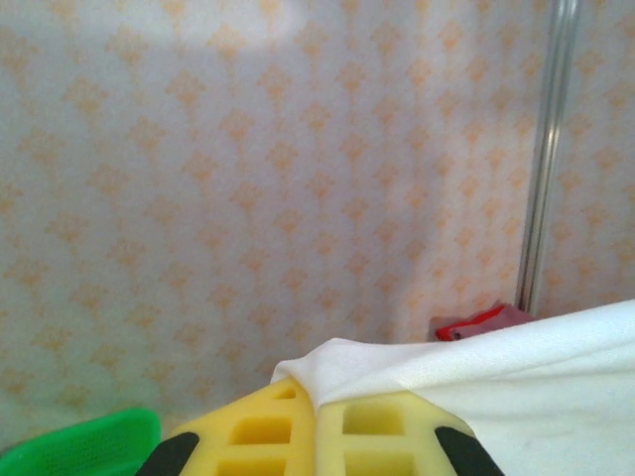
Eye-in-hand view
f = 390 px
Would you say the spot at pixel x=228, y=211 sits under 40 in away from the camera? yes
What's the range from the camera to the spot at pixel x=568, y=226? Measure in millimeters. Looks like 908 mm.
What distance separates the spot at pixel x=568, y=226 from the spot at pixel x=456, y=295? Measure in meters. Roughly 0.300 m in a straight line.
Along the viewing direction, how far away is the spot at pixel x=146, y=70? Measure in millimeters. Estimated at 576 mm.
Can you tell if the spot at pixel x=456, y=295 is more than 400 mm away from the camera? yes
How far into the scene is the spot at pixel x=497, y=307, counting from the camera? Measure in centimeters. Maybe 102.3 cm.
